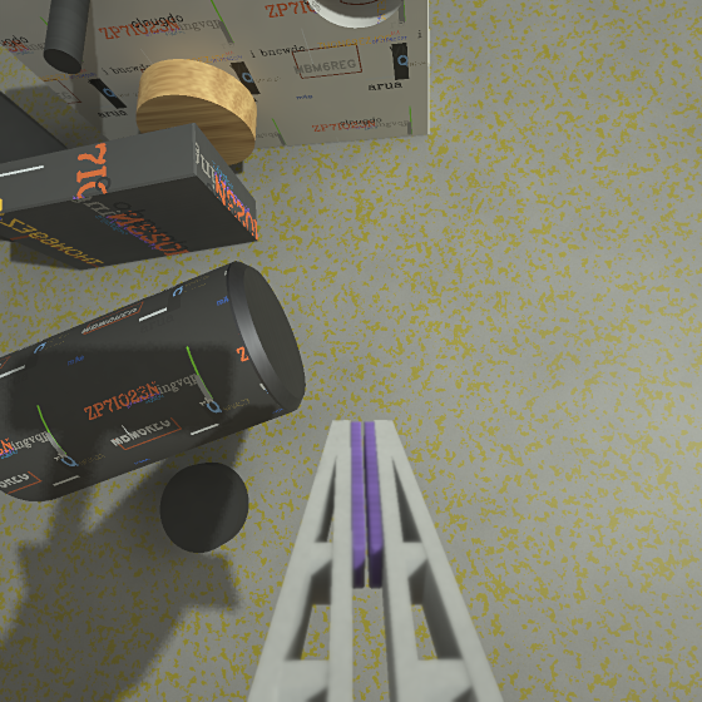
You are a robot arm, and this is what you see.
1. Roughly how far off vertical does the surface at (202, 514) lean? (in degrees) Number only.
90
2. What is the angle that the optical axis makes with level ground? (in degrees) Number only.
77
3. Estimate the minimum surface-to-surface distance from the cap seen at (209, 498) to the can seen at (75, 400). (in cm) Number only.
1.0
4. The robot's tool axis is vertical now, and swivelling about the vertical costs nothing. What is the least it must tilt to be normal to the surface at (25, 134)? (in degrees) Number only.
87
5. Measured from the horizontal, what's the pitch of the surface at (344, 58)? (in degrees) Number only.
90
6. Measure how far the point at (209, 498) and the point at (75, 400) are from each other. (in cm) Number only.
7.3
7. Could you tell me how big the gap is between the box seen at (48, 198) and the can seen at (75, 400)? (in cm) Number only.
2.7
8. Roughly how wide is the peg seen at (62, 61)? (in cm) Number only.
1.1
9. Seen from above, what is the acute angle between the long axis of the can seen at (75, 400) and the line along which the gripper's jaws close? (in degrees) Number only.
19
